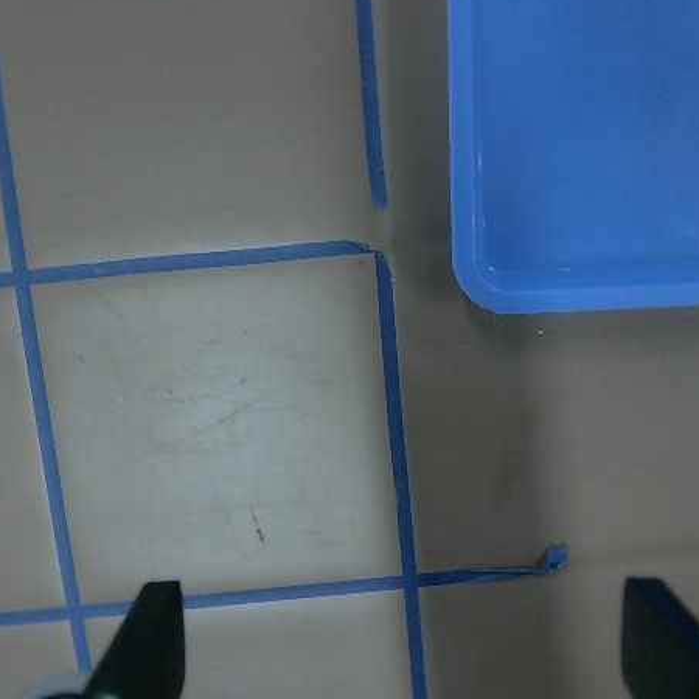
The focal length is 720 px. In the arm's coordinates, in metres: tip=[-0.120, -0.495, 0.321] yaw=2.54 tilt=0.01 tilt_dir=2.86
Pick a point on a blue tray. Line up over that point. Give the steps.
Blue tray: pixel (648, 100)
Going straight down, the gripper lands at: (367, 360)
Gap right in the picture ≈ 0.183 m
Gap up in the picture ≈ 0.167 m
Picture right, in the arm's axes = (cos(yaw), sin(yaw)) = (cos(2.54), sin(2.54)) = (-0.824, 0.566)
Picture up, in the arm's axes = (-sin(yaw), cos(yaw)) = (-0.566, -0.824)
Move = gap right · picture right + gap up · picture up = 0.183 · (-0.824, 0.566) + 0.167 · (-0.566, -0.824) = (-0.245, -0.034) m
Goal = tip + move = (-0.120, -0.495) + (-0.245, -0.034) = (-0.365, -0.529) m
Length of the move = √((-0.245)² + (-0.034)²) = 0.247 m
Lined up before moving (within 0.02 m)? 0.247 ≥ 0.02, so no
